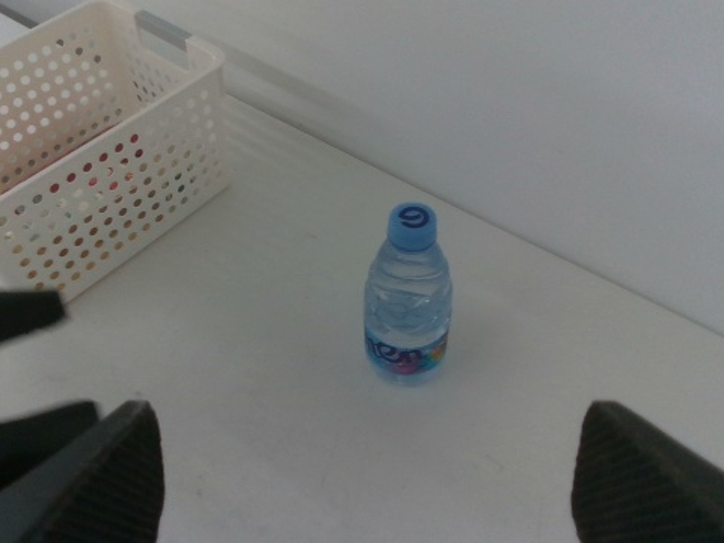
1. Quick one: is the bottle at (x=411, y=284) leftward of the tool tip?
No.
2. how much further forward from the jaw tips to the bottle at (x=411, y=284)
About 323 millimeters.
